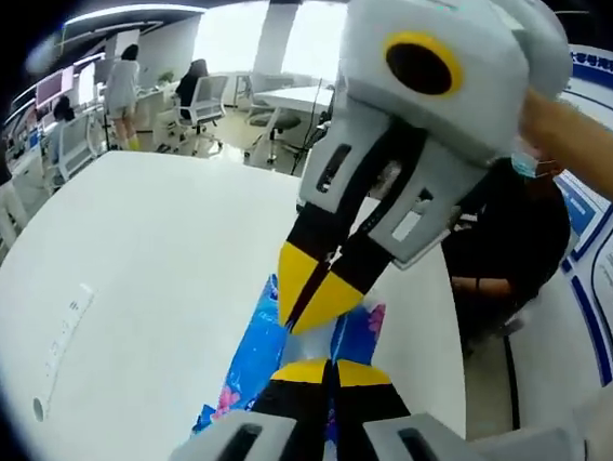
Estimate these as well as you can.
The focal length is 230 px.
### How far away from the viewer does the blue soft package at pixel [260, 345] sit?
Roughly 11.9 centimeters from the viewpoint.

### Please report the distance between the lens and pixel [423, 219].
The depth is 9.0 centimeters.

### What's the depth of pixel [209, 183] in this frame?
I'd say 47.0 centimeters.

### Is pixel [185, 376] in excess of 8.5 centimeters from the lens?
Yes

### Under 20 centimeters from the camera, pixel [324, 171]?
Yes

